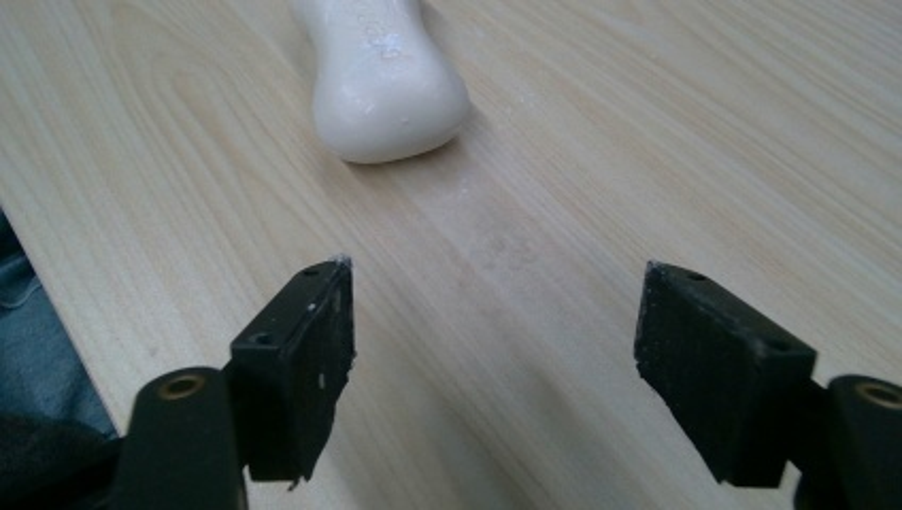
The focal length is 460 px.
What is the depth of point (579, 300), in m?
0.149
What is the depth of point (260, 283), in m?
0.148
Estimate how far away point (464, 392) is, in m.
0.137
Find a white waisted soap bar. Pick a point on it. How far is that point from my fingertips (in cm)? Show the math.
Where the fingertips would meet: at (486, 281), depth ≈ 11.2 cm
White waisted soap bar: at (390, 94), depth ≈ 14.1 cm
Forward = object depth − fingertip depth = 14.1 − 11.2 = 2.9 cm
Right of the fingertips ≈ -2.7 cm
Down from the fingertips ≈ -5.5 cm
Distance = √(forward² + right² + down²) = √(2.9² + (-2.7)² + (-5.5)²) = 6.8 cm
